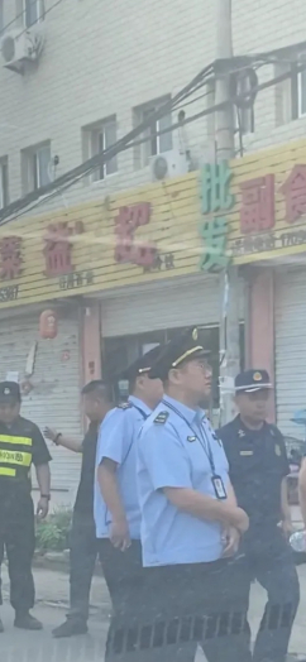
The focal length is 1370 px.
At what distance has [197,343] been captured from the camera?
7.68 metres

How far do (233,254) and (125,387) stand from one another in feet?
10.7

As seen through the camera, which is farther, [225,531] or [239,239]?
[239,239]

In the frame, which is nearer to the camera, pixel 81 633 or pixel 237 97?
pixel 81 633

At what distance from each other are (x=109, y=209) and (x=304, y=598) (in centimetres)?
544

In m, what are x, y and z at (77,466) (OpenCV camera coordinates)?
(-0.40, 0.72, 7.27)

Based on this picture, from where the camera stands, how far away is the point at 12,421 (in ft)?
25.0

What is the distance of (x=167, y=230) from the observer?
1048 centimetres

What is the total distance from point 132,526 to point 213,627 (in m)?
0.93

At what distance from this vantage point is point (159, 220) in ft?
34.4

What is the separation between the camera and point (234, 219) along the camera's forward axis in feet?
35.3

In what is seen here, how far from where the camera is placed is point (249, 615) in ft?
17.8

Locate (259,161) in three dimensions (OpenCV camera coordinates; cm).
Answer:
(79, -125, 1038)

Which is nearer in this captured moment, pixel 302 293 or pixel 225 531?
pixel 225 531

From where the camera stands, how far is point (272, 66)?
10453 millimetres

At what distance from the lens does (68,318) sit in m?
9.40

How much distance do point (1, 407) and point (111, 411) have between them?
3.63 feet

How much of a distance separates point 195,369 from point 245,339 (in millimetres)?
3807

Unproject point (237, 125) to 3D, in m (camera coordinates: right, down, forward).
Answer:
(0.61, -1.50, 10.34)

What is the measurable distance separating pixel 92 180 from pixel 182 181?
82cm

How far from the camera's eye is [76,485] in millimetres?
7127
